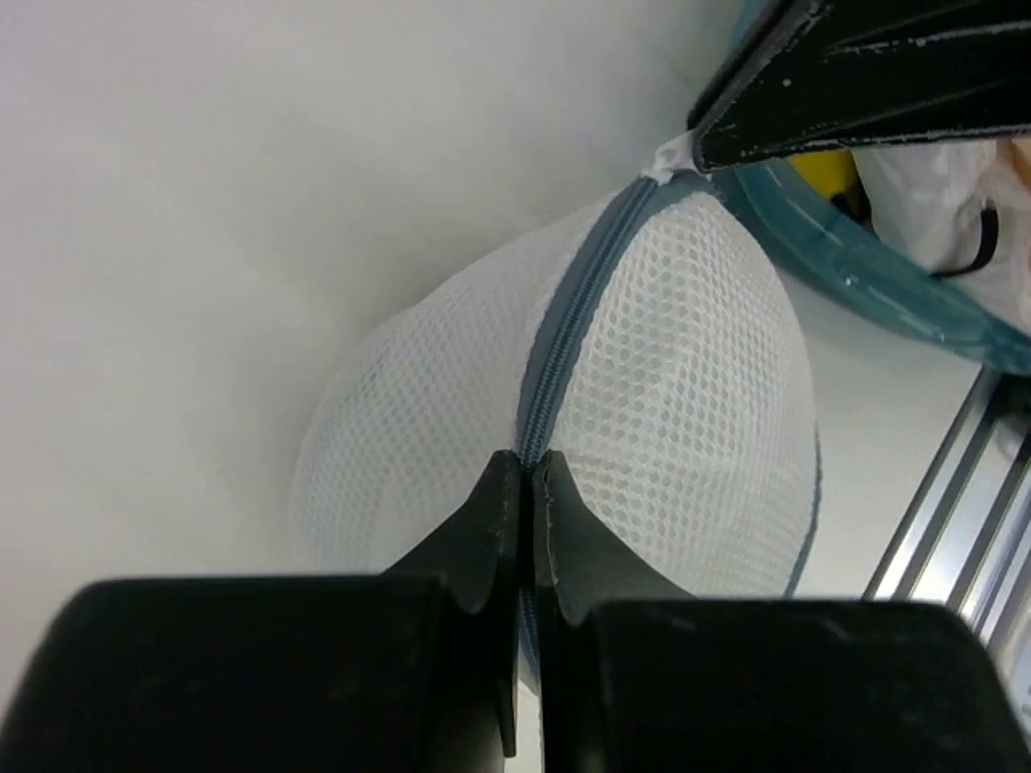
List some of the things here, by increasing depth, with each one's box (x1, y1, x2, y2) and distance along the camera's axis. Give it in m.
1. white plastic bag: [854, 140, 996, 272]; 0.248 m
2. teal plastic basket: [717, 159, 1031, 374]; 0.276 m

